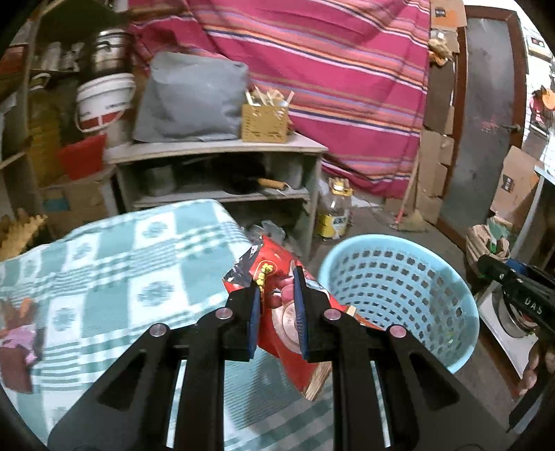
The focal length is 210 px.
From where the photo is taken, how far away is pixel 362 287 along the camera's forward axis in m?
0.369

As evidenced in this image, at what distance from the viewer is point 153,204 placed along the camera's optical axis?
2.379ft

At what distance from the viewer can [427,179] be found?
1.331m

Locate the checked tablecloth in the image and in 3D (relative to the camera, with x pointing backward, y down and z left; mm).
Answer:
(114, 264), at (-263, 62, 256)

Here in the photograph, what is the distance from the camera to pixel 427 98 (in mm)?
1108

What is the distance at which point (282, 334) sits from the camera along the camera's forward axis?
0.100 meters

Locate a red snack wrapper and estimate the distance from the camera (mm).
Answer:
[278,295], 116 mm

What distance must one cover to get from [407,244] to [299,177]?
55.0 centimetres

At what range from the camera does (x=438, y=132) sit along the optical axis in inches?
45.86

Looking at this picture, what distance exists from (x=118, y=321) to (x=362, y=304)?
16.37 inches

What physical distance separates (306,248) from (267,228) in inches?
7.71

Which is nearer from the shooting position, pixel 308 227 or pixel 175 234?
pixel 175 234

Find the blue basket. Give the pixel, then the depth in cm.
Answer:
(399,298), 34.8 cm

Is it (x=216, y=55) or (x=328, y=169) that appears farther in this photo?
(x=328, y=169)

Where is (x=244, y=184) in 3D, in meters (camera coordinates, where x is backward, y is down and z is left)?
(-0.777, -0.151, 0.120)

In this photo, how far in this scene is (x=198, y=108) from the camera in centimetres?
63.1

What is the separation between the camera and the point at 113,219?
13.30 inches

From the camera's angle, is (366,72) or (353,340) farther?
(366,72)

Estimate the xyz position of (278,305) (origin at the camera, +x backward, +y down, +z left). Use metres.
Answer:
(-0.112, 0.044, 0.000)

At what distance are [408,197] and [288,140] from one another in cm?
110.9
